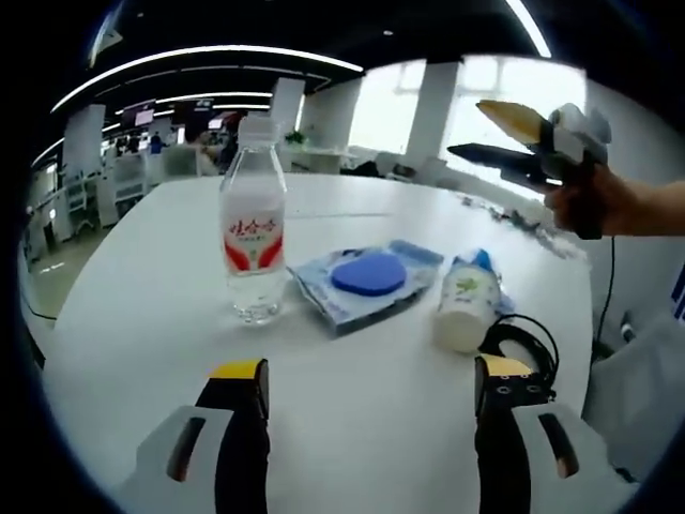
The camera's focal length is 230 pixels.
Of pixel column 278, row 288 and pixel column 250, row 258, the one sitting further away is pixel column 278, row 288.
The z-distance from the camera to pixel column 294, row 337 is 7.6 inches.
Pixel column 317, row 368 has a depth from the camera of 6.6 inches.
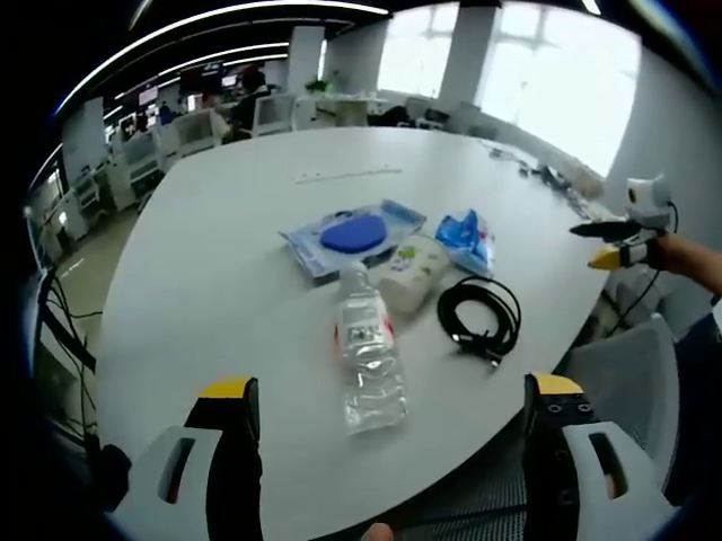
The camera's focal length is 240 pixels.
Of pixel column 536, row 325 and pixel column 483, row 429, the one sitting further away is pixel column 536, row 325.
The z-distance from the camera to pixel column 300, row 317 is 10.2 inches.
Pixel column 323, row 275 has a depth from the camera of 11.5 inches.
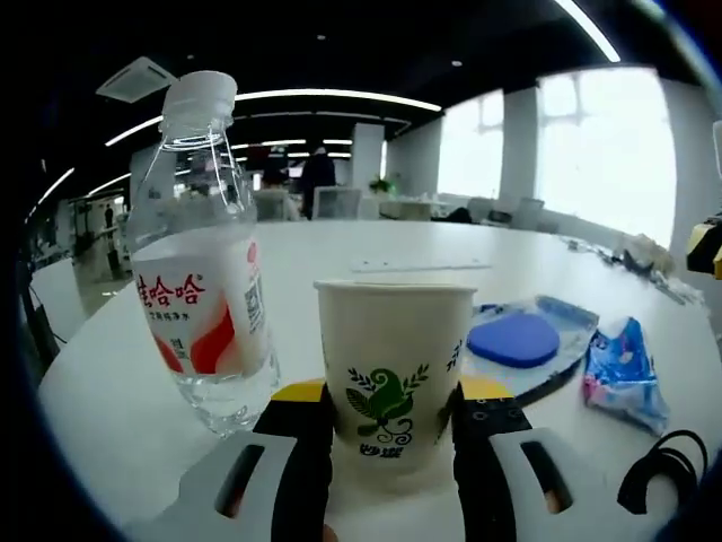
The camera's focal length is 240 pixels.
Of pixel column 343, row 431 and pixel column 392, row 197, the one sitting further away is pixel column 392, row 197.
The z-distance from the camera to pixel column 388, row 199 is 129.7 inches.
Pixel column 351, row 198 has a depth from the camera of 81.2 inches.
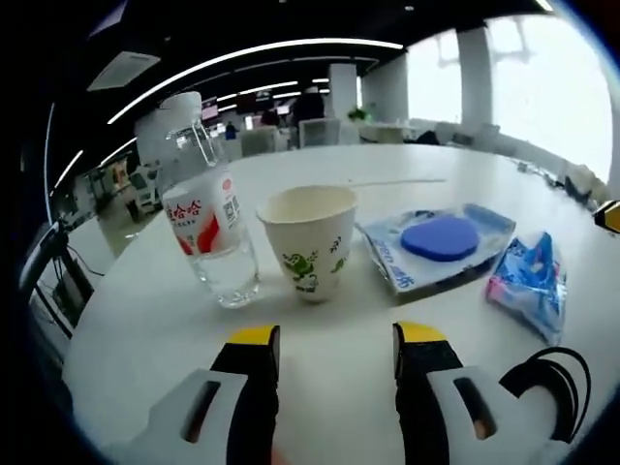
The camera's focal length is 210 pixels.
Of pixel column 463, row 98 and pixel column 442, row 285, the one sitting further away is pixel column 463, row 98.
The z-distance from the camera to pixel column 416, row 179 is 16.8 inches.
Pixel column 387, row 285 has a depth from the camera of 7.1 inches.
